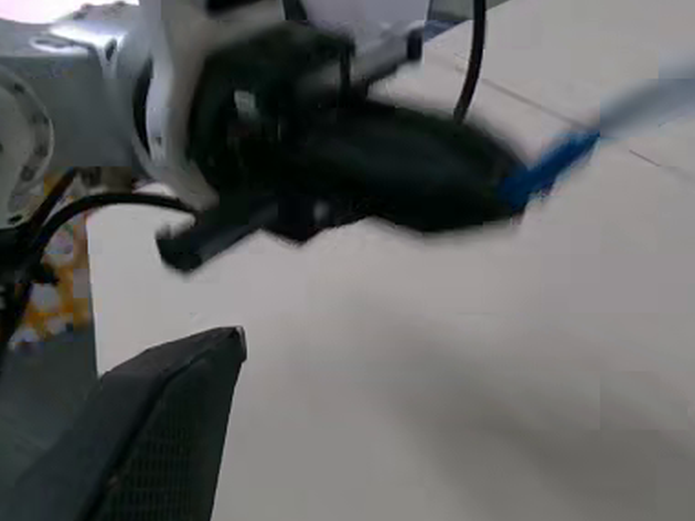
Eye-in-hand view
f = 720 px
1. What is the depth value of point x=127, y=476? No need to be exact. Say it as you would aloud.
seven centimetres
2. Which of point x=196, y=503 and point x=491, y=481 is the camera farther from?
point x=491, y=481
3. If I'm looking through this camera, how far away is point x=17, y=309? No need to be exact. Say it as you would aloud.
thirty-three centimetres
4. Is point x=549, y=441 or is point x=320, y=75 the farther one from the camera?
point x=549, y=441
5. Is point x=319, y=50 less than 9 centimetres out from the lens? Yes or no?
no
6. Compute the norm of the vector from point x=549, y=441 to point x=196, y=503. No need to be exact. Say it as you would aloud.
twenty-seven centimetres
